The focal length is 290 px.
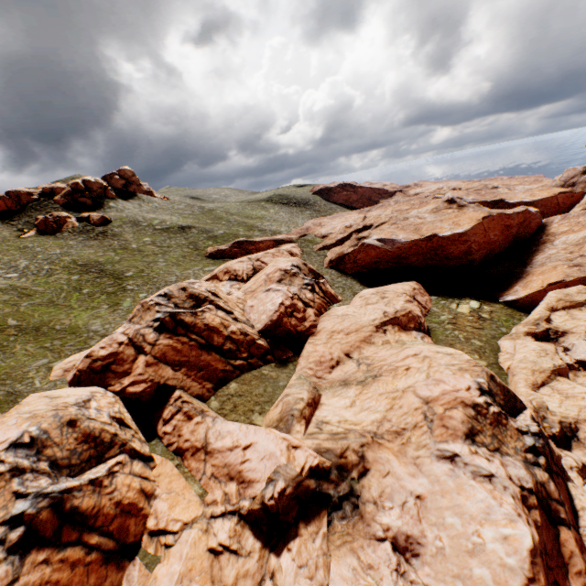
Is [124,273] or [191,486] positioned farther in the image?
[124,273]

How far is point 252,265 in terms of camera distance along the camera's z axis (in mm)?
47250

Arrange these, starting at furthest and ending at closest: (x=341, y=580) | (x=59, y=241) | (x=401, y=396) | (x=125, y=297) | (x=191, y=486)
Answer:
(x=59, y=241) → (x=125, y=297) → (x=401, y=396) → (x=191, y=486) → (x=341, y=580)

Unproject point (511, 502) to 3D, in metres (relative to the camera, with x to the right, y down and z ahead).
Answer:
(10.96, 10.50, 14.70)

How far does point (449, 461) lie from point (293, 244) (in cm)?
4585

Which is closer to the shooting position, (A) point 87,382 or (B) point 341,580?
(B) point 341,580

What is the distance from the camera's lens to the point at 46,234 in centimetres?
5484

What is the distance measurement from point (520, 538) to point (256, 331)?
2498 cm

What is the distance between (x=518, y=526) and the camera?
13805mm

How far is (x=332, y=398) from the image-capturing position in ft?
83.2

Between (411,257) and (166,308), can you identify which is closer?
(166,308)

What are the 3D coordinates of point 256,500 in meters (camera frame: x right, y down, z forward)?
(-2.18, 12.51, 17.67)

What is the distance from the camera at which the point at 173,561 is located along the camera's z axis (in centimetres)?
1584

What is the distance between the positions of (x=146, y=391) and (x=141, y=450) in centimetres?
484

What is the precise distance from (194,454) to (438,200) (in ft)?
242

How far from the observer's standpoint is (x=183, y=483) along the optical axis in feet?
64.8

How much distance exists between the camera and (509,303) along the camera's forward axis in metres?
41.3

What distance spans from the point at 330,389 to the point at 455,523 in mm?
13003

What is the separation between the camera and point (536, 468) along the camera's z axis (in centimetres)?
1684

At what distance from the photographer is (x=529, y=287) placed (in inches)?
1601

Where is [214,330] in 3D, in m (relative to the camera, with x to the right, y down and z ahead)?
(-7.75, 3.67, 29.00)

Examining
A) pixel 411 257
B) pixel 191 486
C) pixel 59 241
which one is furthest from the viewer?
pixel 59 241

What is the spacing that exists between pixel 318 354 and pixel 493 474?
1672 centimetres
